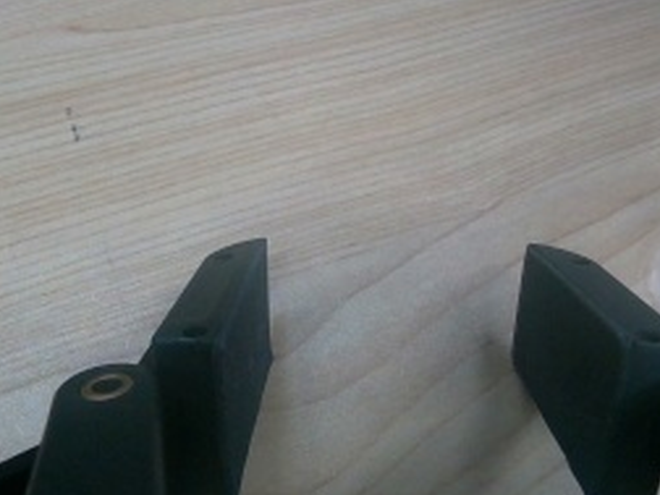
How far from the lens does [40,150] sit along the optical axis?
136 millimetres

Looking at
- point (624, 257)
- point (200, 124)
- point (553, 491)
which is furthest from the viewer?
point (200, 124)

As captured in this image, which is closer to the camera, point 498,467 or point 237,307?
point 237,307

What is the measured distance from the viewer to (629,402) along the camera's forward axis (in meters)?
0.07

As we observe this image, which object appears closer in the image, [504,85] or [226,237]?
[226,237]

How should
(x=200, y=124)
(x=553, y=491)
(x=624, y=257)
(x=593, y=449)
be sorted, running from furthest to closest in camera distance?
(x=200, y=124) > (x=624, y=257) > (x=553, y=491) > (x=593, y=449)

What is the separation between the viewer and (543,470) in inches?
3.86

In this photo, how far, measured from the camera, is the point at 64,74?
0.15 metres

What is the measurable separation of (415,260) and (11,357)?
8.2 centimetres

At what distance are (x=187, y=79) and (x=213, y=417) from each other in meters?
0.10

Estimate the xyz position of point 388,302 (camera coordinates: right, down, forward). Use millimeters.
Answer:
(12, 11, 115)

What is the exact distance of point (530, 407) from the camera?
0.341ft

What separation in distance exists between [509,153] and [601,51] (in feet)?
0.15

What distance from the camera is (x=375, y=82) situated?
5.82 inches

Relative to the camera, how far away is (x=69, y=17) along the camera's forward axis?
16.1 centimetres

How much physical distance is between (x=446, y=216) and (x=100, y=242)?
7.5 centimetres

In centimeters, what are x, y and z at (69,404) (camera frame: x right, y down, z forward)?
(-2.9, 1.7, 6.2)

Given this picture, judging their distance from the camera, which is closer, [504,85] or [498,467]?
[498,467]

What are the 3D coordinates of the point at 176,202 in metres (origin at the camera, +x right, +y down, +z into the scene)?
(-0.034, -0.010, 0.129)

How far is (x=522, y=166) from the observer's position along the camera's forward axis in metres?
0.13

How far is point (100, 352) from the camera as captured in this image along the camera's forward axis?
0.362 feet

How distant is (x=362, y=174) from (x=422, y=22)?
0.06 m

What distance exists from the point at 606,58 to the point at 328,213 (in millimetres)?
90
